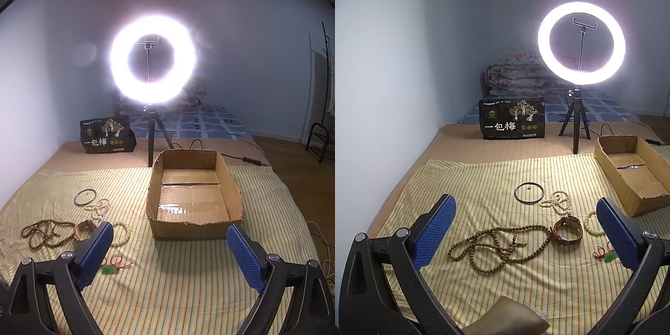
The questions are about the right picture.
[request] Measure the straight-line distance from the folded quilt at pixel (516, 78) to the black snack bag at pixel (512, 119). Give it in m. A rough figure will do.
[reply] That's roughly 0.75 m.
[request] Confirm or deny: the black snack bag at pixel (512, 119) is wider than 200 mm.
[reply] No.
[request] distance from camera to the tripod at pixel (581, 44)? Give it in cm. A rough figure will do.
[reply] It's roughly 42 cm from the lens.
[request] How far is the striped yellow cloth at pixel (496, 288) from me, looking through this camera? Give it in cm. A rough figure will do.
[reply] Maybe 21 cm.
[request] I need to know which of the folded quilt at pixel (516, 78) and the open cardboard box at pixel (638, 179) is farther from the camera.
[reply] I'd go with the folded quilt.
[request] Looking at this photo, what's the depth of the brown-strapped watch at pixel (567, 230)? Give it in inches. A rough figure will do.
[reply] 12 in.
